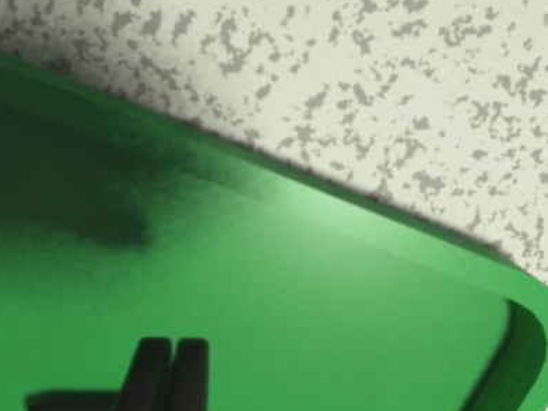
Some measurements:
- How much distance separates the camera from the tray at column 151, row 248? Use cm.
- Around 13.2 cm
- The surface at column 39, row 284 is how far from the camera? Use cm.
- Around 13.2 cm
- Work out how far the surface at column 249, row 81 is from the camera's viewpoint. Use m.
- Around 0.126 m
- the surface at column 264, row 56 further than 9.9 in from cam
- No
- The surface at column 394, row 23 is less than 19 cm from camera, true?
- Yes
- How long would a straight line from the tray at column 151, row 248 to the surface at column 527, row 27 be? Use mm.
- Around 112 mm
